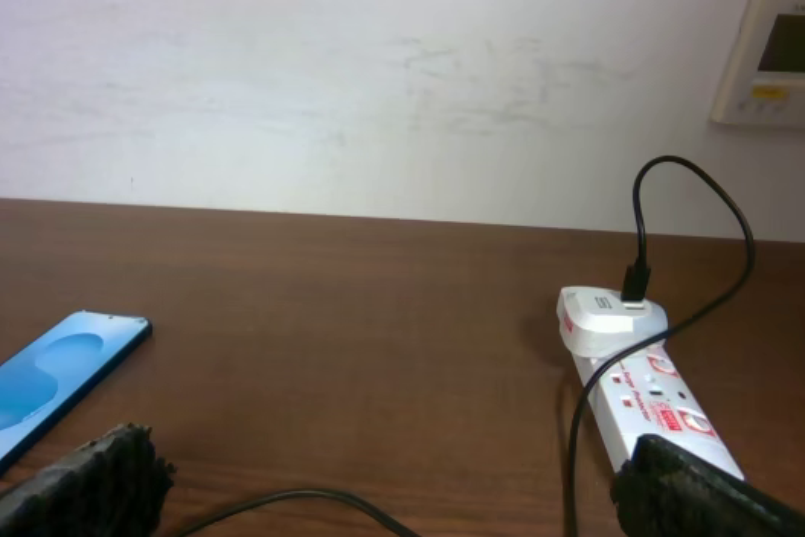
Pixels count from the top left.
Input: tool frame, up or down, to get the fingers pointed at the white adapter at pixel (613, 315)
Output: Down.
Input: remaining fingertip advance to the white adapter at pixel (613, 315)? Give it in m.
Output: Around 0.232 m.
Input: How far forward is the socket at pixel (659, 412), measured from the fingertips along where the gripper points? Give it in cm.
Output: Around 17.3 cm.
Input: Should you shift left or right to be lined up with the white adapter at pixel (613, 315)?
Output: Right.
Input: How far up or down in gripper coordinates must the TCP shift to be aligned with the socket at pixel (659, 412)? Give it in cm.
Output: Down by 13.6 cm.
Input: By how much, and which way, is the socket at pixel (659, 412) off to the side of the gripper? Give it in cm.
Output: Right by 16.4 cm.
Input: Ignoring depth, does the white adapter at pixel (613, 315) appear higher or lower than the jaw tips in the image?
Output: Higher.
